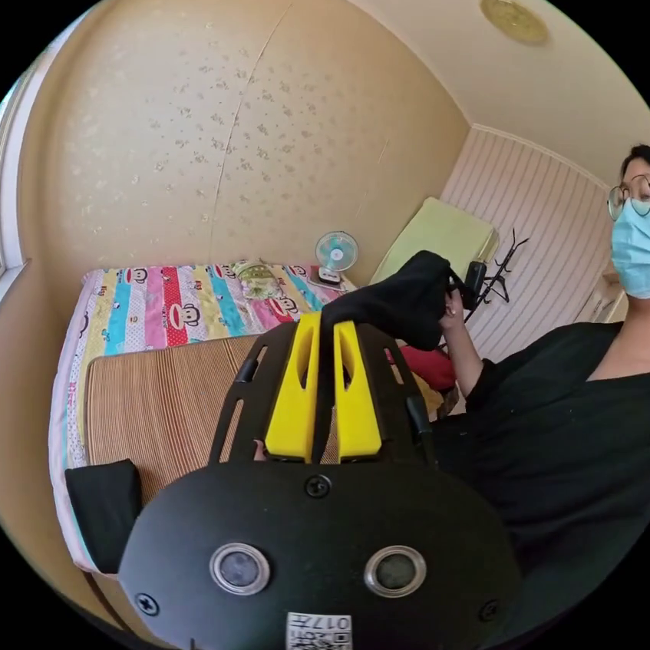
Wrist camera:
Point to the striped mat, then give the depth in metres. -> x=155, y=396, 0.8 m
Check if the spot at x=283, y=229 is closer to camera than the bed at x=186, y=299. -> No
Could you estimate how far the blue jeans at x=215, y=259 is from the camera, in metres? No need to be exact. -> No blue jeans in view
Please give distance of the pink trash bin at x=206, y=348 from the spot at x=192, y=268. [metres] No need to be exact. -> Not found
